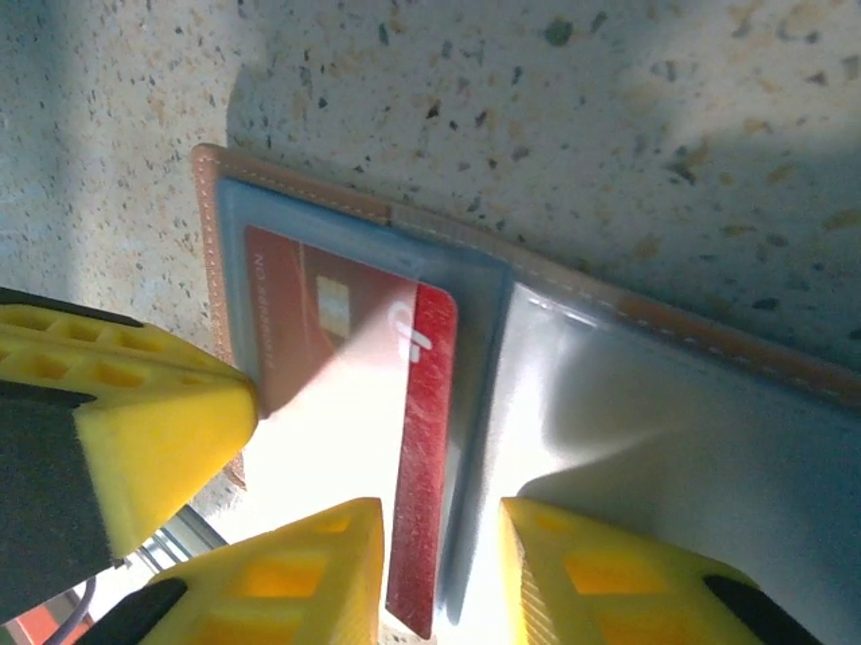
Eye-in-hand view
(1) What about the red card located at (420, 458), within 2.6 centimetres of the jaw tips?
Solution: Yes.
